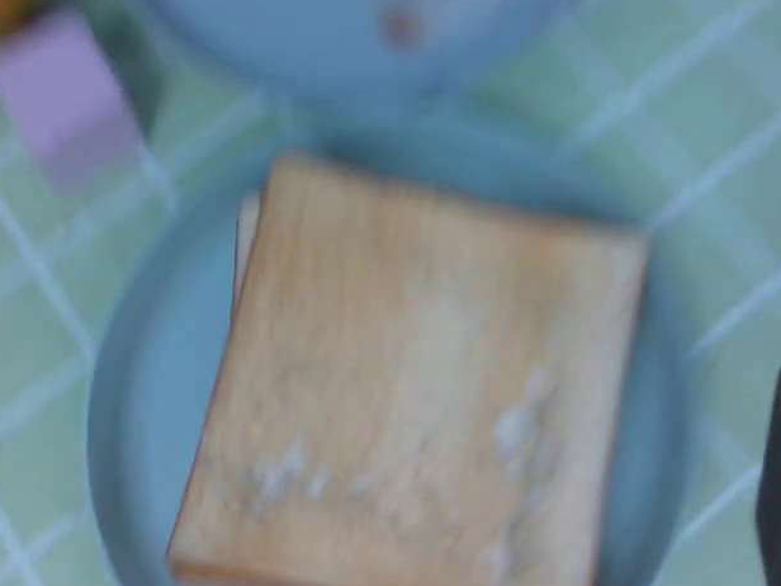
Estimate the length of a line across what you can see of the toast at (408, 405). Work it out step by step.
Actual size ≈ 12.2 cm
Endpoints: (222, 365), (609, 449)
Size in pixels = sqrt((609 - 222)^2 + (449 - 365)^2) = 396 px
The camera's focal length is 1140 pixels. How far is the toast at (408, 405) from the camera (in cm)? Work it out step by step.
Distance from the camera = focal length * actual size / size in pixels = 1140 * 12.2 / 396 = 35.1 cm
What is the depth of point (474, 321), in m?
0.365
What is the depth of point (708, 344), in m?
0.412
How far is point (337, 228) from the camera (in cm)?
37.3
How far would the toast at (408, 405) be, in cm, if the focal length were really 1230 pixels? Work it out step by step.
Distance from the camera = focal length * actual size / size in pixels = 1230 * 12.2 / 396 = 37.9 cm
